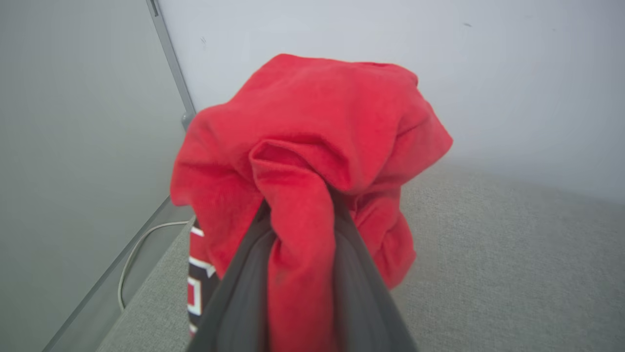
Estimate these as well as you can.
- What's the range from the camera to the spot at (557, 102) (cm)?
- Depth: 37.4 cm.
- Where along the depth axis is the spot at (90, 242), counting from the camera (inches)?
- It's about 19.3 in away.
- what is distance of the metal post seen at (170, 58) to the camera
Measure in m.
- Somewhere near 0.559 m.
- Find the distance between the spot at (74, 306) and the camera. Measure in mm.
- Somewhere near 483 mm.
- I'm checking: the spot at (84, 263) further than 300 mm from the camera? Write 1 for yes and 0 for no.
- 1
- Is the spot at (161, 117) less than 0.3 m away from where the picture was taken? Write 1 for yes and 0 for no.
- 0
